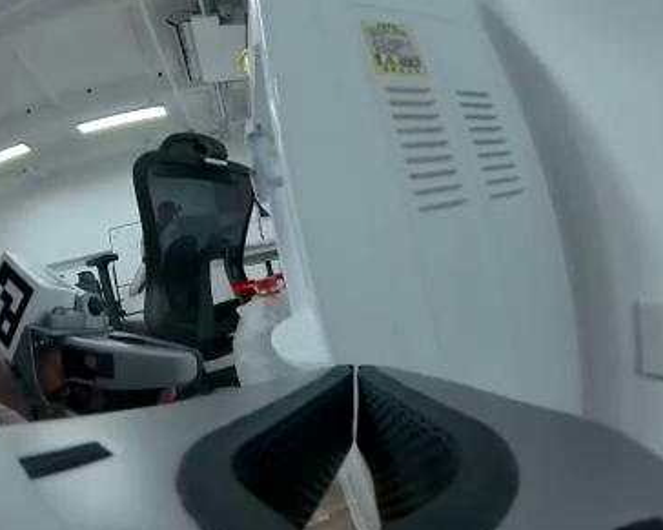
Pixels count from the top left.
Say the depth of the surface at (448, 44).
Around 8.7 inches.
closer one? the surface at (374, 73) / the surface at (224, 126)
The nearer one is the surface at (374, 73).
Not the pixel distance, the real one: how far is the surface at (374, 73) from the surface at (448, 44)?
Roughly 4.5 inches in a straight line.
Now find how far the surface at (498, 33) is from the surface at (224, 126).
Estimated: 189.5 inches.
How far does the surface at (285, 385) lie from the point of view of this shot?
The surface at (285, 385) sits about 3.8 inches away.
I want to know how far the surface at (277, 203) is from the camera.
The surface at (277, 203) sits about 16.9 inches away.
What's the distance to the surface at (552, 303) from the camera position?
Maybe 9.4 inches.
Need depth of the surface at (498, 33) from the camera.
It's about 9.2 inches away.
